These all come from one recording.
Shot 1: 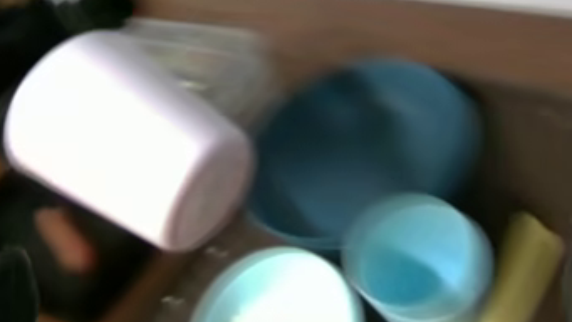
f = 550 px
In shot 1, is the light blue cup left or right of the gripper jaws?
Right

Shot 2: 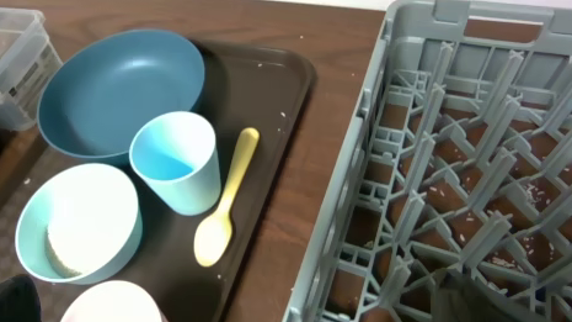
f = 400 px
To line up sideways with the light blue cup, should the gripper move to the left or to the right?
Left

